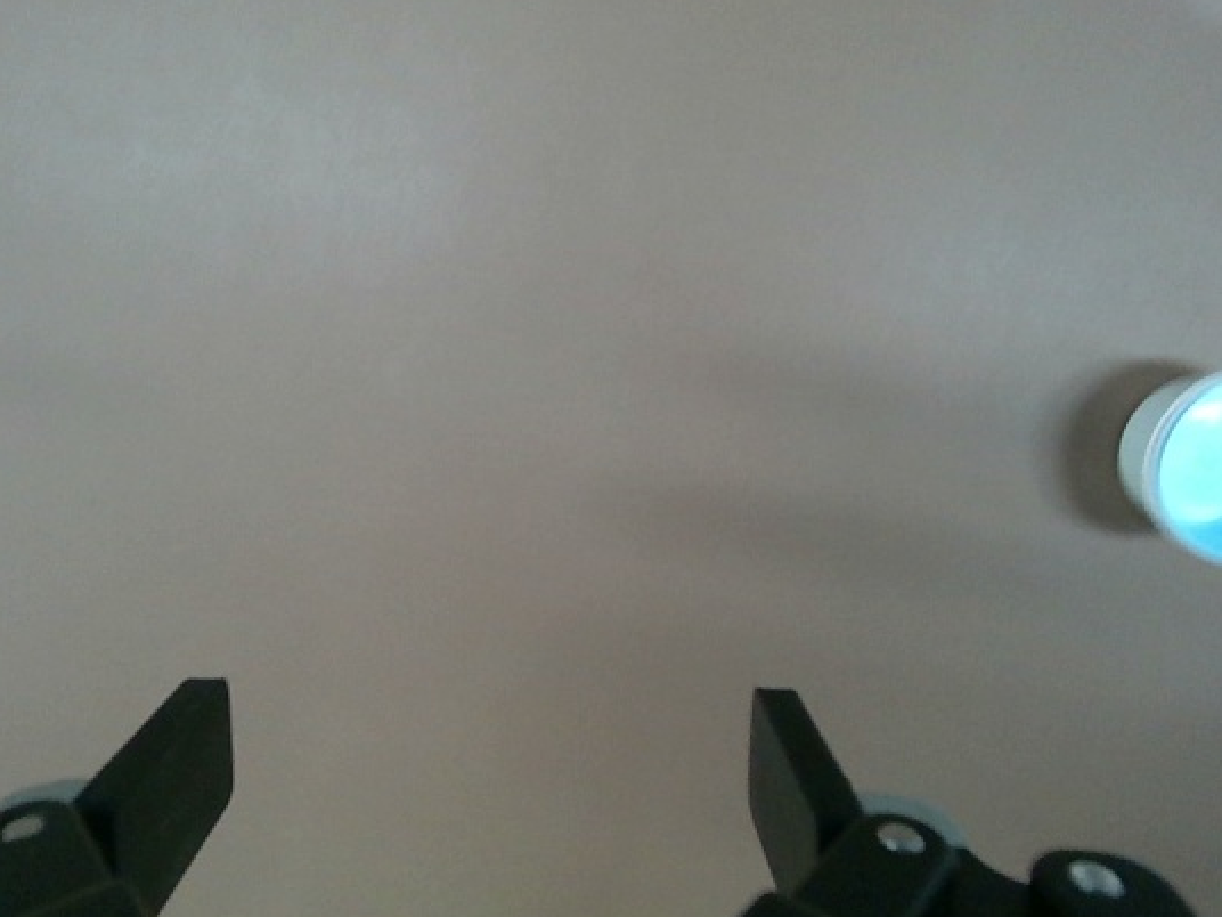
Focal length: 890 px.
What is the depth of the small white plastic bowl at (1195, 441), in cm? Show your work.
Actual size ≈ 10.7 cm
Edges: (1194, 377), (1194, 553)
Apparent size = 553 - 377 = 176 px
Depth = focal length · actual size / apparent size = 890 · 10.7 / 176 = 54.1 cm
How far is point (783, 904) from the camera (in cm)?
8.6
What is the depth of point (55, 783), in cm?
61.4
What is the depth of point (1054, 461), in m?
0.579
